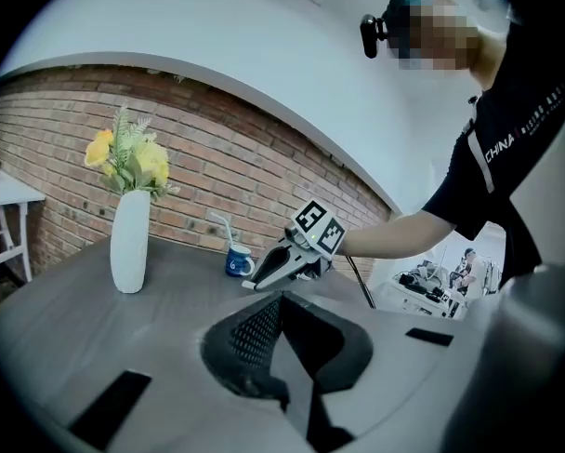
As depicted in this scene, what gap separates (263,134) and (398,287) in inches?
64.20

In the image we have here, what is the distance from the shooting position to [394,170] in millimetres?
952

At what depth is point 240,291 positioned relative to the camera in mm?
374

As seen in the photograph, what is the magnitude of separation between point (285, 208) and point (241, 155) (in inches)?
13.23

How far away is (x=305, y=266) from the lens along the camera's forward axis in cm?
25.1

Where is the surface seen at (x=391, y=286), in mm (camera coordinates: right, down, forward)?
(1066, 596, 1109)

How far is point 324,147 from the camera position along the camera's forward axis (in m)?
0.687

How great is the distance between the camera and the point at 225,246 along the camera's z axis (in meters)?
0.617

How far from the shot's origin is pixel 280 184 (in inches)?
26.87

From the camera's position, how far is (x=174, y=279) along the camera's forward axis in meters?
0.301

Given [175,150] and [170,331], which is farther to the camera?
[175,150]

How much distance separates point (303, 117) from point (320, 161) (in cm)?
29.5

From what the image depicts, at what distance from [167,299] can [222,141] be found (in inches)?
23.53

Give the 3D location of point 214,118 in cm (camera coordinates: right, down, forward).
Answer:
(-29.6, -46.6, 48.1)

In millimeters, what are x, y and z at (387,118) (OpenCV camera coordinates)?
(890, -909, 834)

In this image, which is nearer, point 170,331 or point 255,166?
point 170,331

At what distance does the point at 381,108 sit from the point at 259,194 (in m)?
1.214

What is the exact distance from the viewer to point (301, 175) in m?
0.727

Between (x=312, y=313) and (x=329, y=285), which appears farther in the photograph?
(x=329, y=285)

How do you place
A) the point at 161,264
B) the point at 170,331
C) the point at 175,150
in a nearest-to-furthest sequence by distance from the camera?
the point at 170,331
the point at 161,264
the point at 175,150

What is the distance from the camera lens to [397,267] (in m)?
1.165

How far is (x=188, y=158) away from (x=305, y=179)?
22.70 inches

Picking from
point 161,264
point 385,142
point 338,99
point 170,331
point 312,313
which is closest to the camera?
point 312,313
